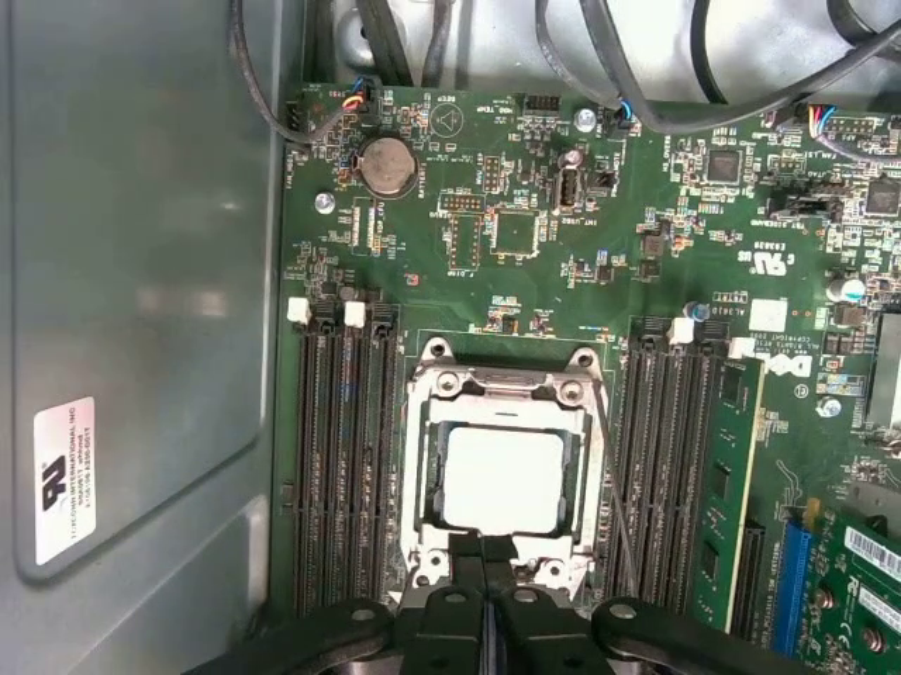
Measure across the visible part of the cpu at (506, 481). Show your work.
Actual size ≈ 4.6 cm
Edges: (442, 478), (561, 485)
Size in the image = √((561 − 442)² + (485 − 478)²) = 119 px
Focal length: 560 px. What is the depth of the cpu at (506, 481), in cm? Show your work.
Depth = focal length × actual size / size in the image = 560 × 4.6 / 119 = 21.6 cm
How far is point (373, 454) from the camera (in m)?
0.219
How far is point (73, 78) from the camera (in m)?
0.104
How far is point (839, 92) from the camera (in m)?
0.211
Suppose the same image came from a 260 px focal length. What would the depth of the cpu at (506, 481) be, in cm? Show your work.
Depth = focal length × actual size / size in the image = 260 × 4.6 / 119 = 10.1 cm
